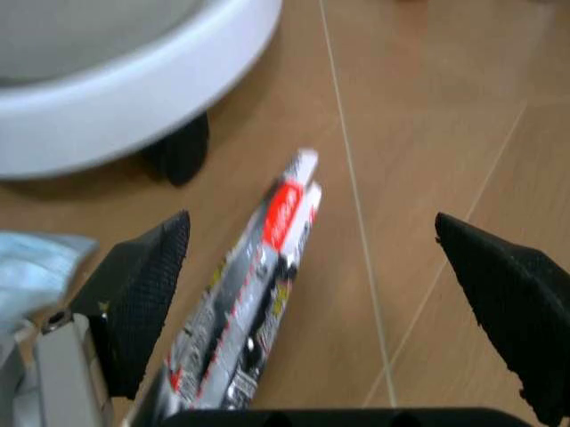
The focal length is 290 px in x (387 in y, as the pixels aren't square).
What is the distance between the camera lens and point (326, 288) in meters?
0.24

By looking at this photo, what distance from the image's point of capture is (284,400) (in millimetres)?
203

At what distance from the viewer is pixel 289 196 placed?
23.1 centimetres

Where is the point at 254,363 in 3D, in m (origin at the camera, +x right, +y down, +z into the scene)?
(-0.019, 0.074, 0.195)

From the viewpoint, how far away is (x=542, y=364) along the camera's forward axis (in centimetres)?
7.4

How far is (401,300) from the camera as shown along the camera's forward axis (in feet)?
0.76

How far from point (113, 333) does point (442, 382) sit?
214 mm

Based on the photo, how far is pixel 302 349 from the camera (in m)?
0.22

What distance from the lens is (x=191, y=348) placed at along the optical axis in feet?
0.62

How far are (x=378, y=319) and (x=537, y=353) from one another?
0.504 feet

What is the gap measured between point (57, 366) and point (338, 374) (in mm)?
183

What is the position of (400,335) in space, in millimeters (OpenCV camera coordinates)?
(90, 68, 219)

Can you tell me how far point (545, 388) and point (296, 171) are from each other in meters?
0.19

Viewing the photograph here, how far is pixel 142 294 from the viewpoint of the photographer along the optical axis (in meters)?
0.08

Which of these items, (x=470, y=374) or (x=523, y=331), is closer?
(x=523, y=331)

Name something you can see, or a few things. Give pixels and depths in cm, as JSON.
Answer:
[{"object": "tube", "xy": [258, 285], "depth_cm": 20.7}]

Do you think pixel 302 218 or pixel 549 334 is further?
pixel 302 218
